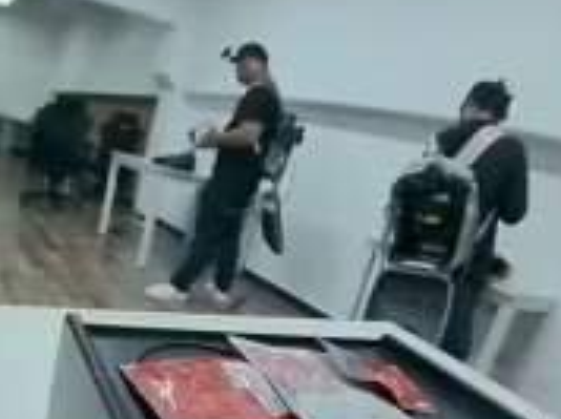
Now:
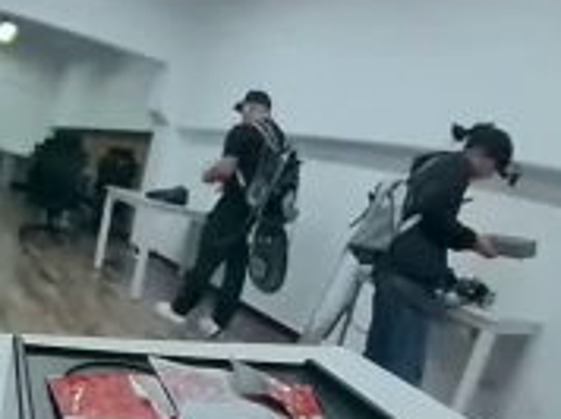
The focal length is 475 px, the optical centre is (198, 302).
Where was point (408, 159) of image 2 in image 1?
[422, 128]
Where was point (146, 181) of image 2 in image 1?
[151, 146]
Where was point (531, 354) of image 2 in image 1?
[546, 331]
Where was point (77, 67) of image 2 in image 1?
[79, 30]
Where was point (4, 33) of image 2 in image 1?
out of view
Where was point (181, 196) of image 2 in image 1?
[188, 163]
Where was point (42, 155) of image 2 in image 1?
[44, 121]
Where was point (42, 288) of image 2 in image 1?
[46, 255]
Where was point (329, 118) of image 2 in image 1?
[339, 83]
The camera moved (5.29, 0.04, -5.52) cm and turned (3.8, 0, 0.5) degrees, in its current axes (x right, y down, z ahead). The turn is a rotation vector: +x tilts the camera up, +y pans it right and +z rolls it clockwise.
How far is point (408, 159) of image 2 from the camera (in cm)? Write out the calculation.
Same point in image 1: (422, 128)
Lens distortion: too large to triangulate
Depth: about 255.7 cm
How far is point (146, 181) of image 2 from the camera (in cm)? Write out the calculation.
Same point in image 1: (151, 146)
Lens distortion: small
With the camera's turn undone = (151, 146) rotated by (-3.8, 0, -0.5) degrees = (151, 181)
Disparity in x = 151 - 146 = 5 px, too small to triangulate
Depth: about 480.1 cm
